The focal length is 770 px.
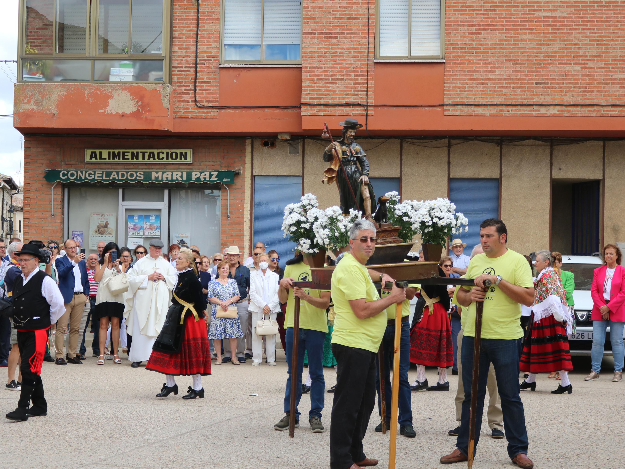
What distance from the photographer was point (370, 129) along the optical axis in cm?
1697

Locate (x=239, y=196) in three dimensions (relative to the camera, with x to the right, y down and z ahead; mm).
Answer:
(-1702, -891, 17824)

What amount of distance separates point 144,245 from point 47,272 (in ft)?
18.8

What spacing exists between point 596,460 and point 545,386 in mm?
4869

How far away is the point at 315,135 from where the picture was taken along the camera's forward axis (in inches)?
689

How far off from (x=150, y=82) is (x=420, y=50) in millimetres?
6071

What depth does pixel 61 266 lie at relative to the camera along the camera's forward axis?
13.1m

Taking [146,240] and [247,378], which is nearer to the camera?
[247,378]

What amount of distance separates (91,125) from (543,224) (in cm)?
1039

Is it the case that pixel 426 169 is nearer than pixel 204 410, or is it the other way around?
pixel 204 410

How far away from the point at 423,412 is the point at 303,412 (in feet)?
4.60

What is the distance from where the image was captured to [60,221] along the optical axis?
18.0 meters

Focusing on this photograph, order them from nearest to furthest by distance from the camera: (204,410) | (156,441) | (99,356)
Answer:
(156,441) < (204,410) < (99,356)

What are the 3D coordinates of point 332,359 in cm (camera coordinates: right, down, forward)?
(34, 207, 1278)

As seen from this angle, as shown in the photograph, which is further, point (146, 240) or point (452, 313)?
point (146, 240)

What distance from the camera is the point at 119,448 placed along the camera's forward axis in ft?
22.6

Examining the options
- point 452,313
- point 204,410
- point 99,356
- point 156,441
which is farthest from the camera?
point 99,356

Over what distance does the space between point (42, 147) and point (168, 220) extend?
11.2ft

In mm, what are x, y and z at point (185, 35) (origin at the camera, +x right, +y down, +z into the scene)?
(-2915, -4543, 17547)

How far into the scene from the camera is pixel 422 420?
8506 mm

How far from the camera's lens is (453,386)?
11205 millimetres

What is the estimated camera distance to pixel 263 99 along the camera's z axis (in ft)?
57.0

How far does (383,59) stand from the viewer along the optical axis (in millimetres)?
17059
